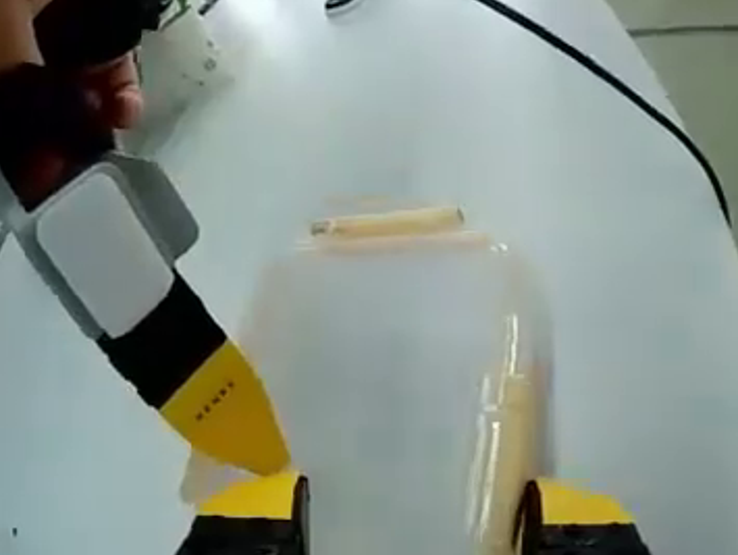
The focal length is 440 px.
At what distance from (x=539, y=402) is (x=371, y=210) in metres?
0.16

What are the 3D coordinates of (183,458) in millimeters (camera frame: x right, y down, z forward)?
(-118, 112, 242)

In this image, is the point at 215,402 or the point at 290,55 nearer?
the point at 215,402

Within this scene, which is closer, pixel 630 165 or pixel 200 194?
pixel 630 165

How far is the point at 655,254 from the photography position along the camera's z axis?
0.18m

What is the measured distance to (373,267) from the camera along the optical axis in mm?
254

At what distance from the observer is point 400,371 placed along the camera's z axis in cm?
21.3

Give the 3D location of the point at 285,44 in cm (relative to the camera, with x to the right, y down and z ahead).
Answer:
(-11.5, -30.1, 51.0)

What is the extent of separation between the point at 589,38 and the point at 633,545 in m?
0.35

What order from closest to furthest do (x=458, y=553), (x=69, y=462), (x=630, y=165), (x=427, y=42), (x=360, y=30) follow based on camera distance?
1. (x=458, y=553)
2. (x=630, y=165)
3. (x=69, y=462)
4. (x=427, y=42)
5. (x=360, y=30)

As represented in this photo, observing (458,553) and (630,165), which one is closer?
(458,553)

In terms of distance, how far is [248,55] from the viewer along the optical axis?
554 mm

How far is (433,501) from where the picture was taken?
172 mm

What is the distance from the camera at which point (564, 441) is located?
6.38 inches

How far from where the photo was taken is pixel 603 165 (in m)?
0.22

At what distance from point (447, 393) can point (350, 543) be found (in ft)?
0.28

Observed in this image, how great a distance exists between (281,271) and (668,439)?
0.24 metres

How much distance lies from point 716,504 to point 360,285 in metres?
0.21

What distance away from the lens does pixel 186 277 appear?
1.092 ft

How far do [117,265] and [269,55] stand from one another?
1.740ft

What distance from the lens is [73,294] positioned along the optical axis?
73 millimetres

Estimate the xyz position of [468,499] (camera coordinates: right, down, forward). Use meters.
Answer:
(0.040, 0.095, 0.166)

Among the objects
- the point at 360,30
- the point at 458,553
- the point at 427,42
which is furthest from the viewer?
the point at 360,30
